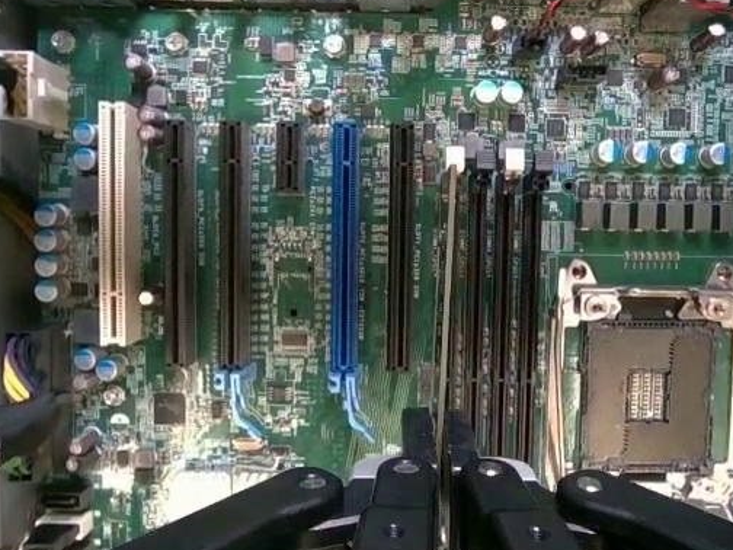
1. Depth estimate for the point at column 691, row 306, please. Answer in centimetres. Leave out the unit.
21.2
2. Find which of the point at column 391, row 536 and the point at column 106, row 283 lies farther from the camera.
point at column 106, row 283
3. Estimate the real-world distance between the point at column 659, row 320 and the black slot bank at column 502, row 300. Answer in centimetres. Leave out the unit. (Use 'can't see it' if it's out of view.)
6.1
